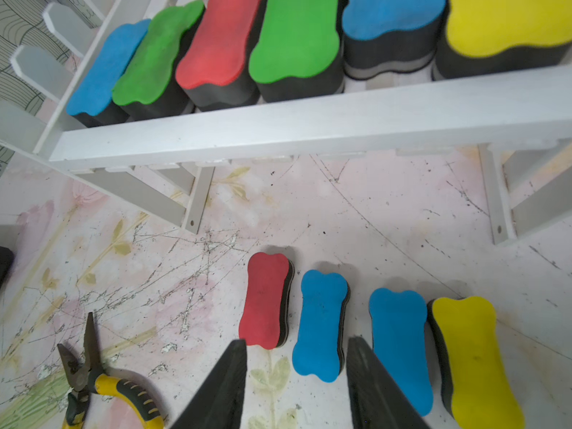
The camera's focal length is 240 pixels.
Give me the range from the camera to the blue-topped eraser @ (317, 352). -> 180 millimetres.
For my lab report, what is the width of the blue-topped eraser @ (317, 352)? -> 32 millimetres.
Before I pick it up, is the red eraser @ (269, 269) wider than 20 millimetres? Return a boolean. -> True
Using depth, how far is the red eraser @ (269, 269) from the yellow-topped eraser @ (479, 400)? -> 160 millimetres.
